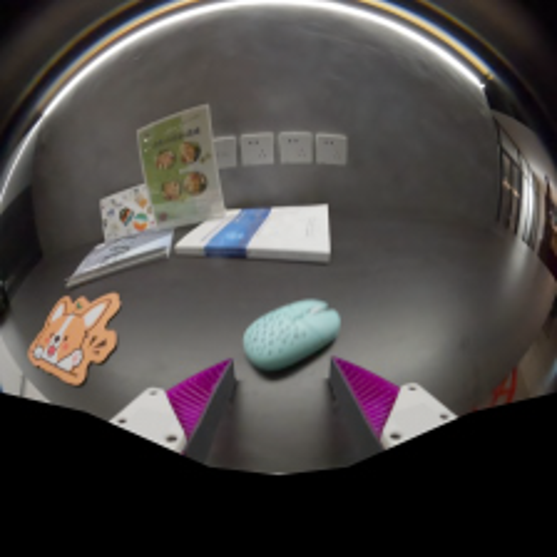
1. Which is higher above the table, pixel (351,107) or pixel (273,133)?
Pixel (351,107)
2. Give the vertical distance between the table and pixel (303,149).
0.188m
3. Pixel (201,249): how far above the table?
0.016m
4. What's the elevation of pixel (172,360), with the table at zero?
0.000m
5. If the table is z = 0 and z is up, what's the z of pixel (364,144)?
0.215m
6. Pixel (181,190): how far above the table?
0.110m
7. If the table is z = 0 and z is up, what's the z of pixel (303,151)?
0.181m
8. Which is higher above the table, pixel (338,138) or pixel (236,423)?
Pixel (338,138)
